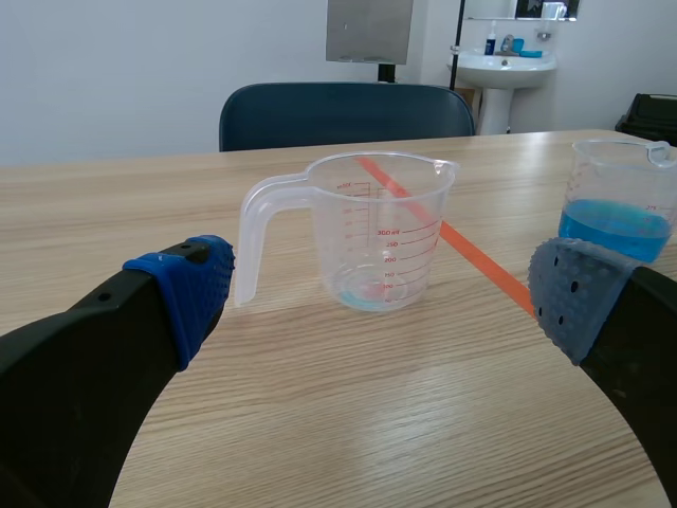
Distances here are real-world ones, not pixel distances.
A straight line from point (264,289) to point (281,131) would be 443 millimeters long.
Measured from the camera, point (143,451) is 186 millimeters away.
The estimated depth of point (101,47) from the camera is 1246 millimeters.
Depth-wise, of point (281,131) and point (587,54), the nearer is point (281,131).
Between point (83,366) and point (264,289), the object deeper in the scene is point (264,289).
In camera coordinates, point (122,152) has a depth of 1433 millimeters.
